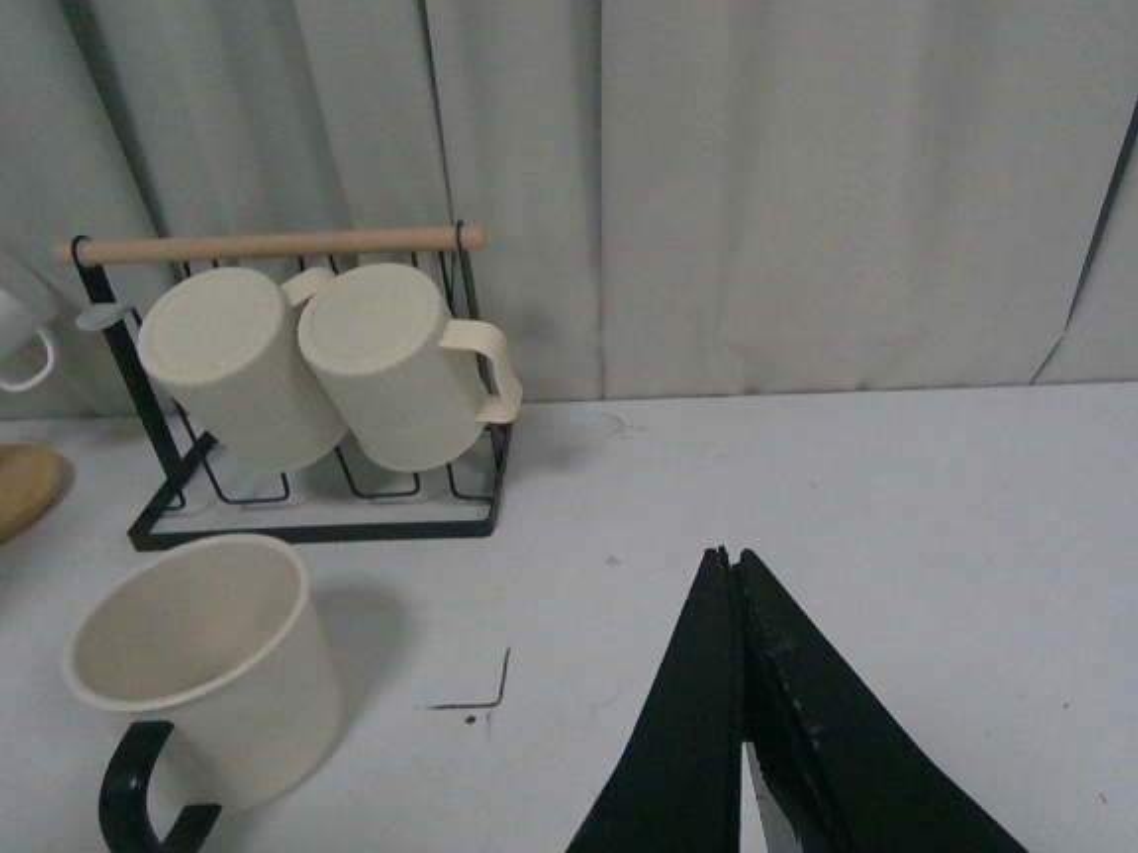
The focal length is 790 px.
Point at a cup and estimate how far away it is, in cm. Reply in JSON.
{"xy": [196, 663], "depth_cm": 37.5}
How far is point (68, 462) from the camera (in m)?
0.573
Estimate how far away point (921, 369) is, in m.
0.612
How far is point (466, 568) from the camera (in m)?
0.473
